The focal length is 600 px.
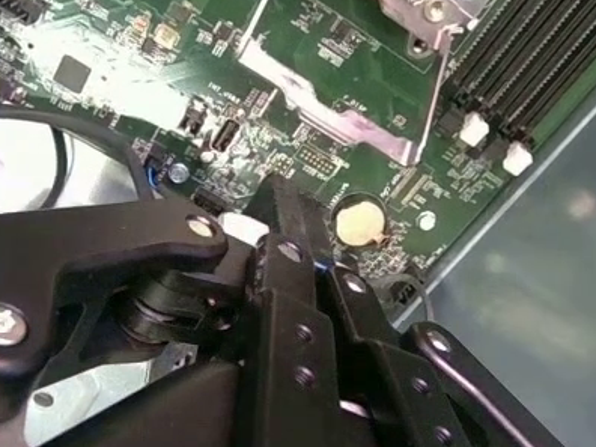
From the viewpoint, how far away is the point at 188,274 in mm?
108

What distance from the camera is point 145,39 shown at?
211mm

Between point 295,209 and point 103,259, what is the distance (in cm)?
7.2

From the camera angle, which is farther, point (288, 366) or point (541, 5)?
point (541, 5)

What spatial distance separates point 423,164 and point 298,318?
15.6 centimetres

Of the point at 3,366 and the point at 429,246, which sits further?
the point at 429,246

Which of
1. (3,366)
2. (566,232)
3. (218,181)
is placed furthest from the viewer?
(218,181)

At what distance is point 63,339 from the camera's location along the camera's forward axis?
93mm

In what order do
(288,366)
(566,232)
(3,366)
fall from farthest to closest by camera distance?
(566,232) > (288,366) > (3,366)

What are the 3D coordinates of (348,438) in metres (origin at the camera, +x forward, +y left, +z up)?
(0.086, -0.007, -0.031)

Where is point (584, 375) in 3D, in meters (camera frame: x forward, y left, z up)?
(0.170, -0.079, -0.042)

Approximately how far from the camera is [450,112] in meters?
0.212

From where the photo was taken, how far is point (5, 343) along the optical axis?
0.211 feet

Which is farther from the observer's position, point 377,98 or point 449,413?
point 377,98

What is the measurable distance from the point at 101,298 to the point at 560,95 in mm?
192

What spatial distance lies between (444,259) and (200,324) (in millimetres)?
166

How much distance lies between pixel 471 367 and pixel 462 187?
137mm

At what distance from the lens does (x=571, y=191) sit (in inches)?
8.48

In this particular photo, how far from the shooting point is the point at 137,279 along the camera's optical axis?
0.346 feet

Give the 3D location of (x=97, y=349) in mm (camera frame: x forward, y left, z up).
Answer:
(100, 35, -22)

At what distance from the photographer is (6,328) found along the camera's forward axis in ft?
0.216

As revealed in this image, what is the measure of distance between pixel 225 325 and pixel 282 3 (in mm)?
134

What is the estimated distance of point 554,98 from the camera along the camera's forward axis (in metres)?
0.227
